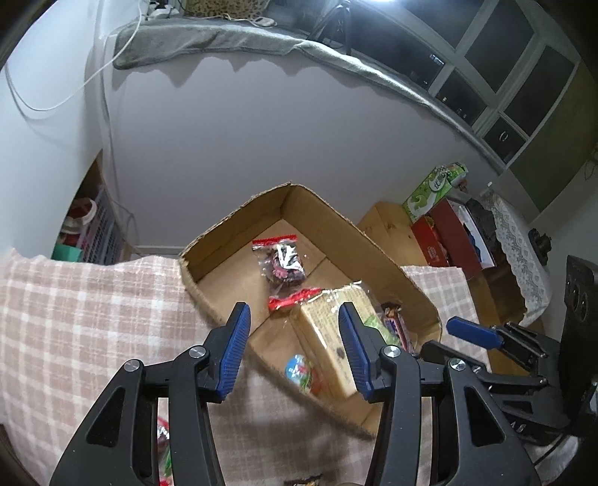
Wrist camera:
(1) Camera-to-surface at (384, 346) range?
Solution: 78mm.
(2) Depth-wise, which is further back, the surface at (392, 378) or the surface at (423, 120)?
Solution: The surface at (423, 120).
(3) Let me know the depth of the surface at (308, 79).
Solution: 426mm.
(4) Does the surface at (372, 104) lie farther from the camera than the surface at (278, 389)? Answer yes or no.
Solution: Yes.
